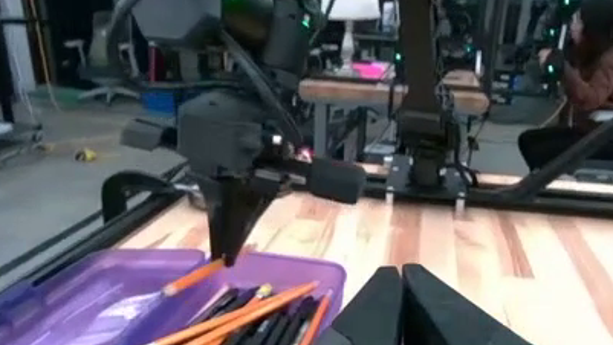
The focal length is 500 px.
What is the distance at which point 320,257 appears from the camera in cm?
57.5

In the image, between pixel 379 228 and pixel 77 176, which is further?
pixel 77 176

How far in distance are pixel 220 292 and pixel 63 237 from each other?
237.2cm

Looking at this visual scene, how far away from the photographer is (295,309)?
44.0 cm

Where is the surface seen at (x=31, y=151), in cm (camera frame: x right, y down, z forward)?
(-206.0, -14.8, 397.2)

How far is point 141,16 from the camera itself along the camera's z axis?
324 millimetres

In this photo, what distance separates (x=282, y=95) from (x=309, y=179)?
6.2 cm

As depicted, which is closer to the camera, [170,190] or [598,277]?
[598,277]

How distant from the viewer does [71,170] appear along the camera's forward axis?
358.6cm

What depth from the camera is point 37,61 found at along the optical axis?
507.3cm

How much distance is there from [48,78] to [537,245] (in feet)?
17.750

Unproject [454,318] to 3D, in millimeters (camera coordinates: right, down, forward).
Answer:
(24, 23, 75)

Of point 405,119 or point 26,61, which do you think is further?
point 26,61

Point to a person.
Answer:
(601, 67)

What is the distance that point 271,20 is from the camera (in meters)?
0.347

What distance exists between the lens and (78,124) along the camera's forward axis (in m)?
4.736

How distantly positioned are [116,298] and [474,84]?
1.908m

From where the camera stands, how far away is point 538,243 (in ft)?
2.000
